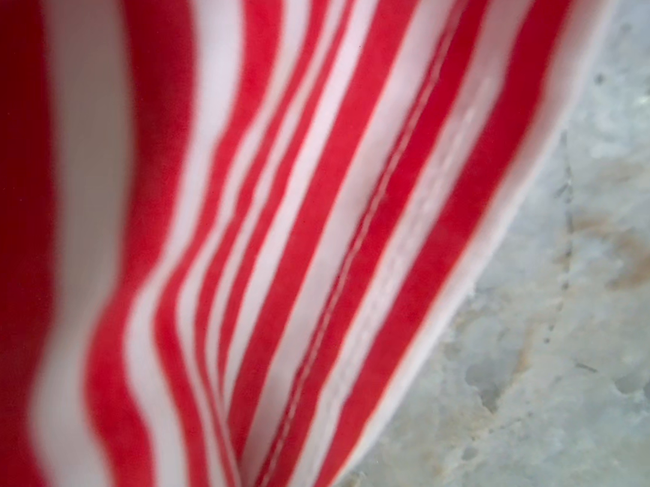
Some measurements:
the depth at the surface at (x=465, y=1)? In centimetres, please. 7.0 centimetres.
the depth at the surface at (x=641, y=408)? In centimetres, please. 12.8 centimetres.
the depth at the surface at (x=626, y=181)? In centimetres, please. 9.2 centimetres.
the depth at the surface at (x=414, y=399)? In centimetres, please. 10.5 centimetres.
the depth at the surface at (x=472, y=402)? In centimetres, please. 11.0 centimetres.
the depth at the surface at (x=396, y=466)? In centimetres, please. 11.5 centimetres.
